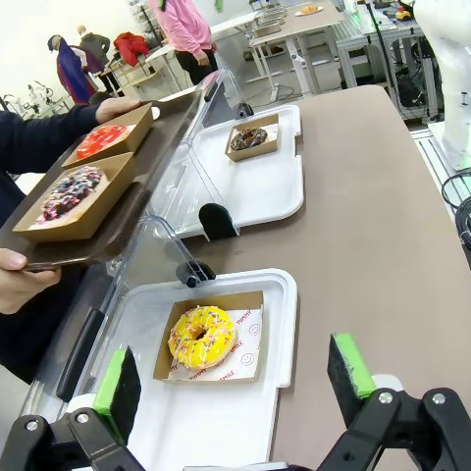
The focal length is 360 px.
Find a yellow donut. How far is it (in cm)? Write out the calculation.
Location: (200, 342)
Endpoints: (181, 363), (223, 311)
Apparent size = sqrt((223 - 181)^2 + (363 - 311)^2) = 67 px
Real size ≈ 9.0 cm
Distance from the camera = focal length * real size / apparent size = 360 * 9.0 / 67 = 48.4 cm
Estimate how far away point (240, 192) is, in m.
0.719
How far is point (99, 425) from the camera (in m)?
0.087
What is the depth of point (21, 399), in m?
1.719
